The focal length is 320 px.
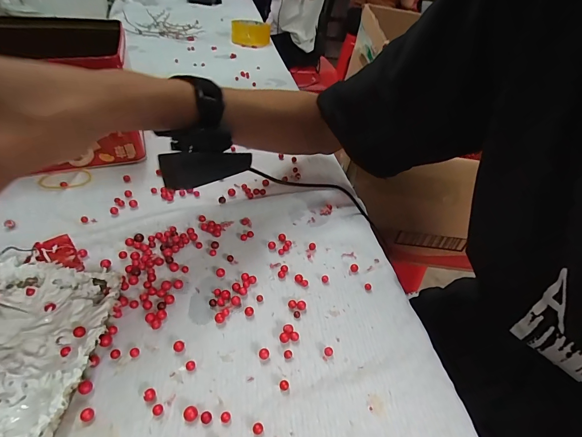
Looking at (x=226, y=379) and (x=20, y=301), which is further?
(x=20, y=301)

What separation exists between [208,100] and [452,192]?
1.566 ft

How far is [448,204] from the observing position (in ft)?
1.947

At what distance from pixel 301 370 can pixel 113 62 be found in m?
0.349

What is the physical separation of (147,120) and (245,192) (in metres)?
0.174

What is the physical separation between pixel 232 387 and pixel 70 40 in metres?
0.535

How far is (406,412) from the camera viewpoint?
0.727 ft

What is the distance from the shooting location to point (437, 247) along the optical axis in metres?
0.700

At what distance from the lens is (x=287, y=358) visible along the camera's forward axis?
0.794ft

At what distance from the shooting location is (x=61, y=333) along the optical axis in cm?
23.2

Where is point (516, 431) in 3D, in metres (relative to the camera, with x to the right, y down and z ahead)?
(0.217, 0.205, 0.312)

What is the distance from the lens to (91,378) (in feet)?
0.723

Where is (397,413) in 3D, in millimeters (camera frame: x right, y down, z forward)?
(72, 132, 221)

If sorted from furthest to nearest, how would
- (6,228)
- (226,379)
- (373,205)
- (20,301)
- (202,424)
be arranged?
1. (373,205)
2. (6,228)
3. (20,301)
4. (226,379)
5. (202,424)

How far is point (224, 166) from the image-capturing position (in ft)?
0.849

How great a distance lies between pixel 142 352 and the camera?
0.774 feet

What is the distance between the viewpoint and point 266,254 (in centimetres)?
31.8

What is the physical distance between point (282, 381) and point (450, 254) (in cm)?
60.4

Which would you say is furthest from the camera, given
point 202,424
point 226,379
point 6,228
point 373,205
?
point 373,205

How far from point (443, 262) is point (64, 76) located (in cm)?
74.4

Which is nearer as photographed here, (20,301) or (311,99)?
(20,301)

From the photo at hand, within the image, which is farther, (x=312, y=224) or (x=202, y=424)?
(x=312, y=224)

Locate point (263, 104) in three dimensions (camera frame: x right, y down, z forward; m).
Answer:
(-0.025, -0.107, 0.306)
